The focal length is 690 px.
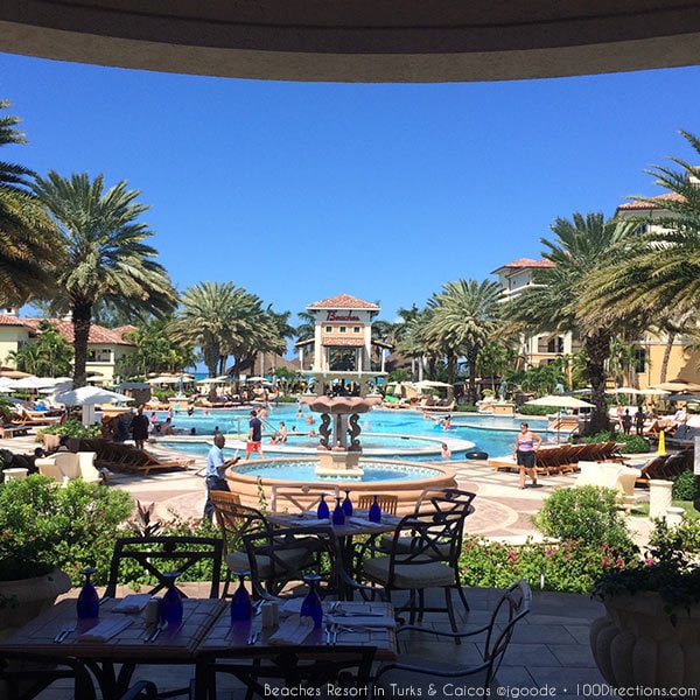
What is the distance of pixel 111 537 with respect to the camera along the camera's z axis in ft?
27.8

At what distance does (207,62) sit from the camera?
443cm

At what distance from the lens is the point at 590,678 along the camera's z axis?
16.2ft

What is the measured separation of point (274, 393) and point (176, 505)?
51.3 m

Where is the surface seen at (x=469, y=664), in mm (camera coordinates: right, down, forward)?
(900, 2367, 5195)

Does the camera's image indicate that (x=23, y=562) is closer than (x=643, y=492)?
Yes

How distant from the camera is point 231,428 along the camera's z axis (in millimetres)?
36281

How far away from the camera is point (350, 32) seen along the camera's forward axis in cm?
422

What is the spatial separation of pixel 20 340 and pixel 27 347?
115 inches

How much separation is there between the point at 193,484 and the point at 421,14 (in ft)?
46.8

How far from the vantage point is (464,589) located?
7418 mm

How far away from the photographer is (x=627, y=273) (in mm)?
17031

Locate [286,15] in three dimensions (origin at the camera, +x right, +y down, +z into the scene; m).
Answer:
(-0.38, -2.01, 4.15)

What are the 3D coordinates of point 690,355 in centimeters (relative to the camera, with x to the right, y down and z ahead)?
(2607, 40, 5291)

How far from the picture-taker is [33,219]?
16.4 m

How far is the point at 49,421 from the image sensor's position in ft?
105

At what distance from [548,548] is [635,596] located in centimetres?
485

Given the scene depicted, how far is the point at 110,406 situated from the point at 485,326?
27.9 meters

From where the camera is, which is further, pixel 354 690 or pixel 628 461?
pixel 628 461

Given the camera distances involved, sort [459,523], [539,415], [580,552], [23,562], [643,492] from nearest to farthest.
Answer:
1. [23,562]
2. [459,523]
3. [580,552]
4. [643,492]
5. [539,415]

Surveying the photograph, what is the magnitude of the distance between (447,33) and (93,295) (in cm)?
2400

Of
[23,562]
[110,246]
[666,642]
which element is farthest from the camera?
[110,246]

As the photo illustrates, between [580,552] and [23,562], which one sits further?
[580,552]
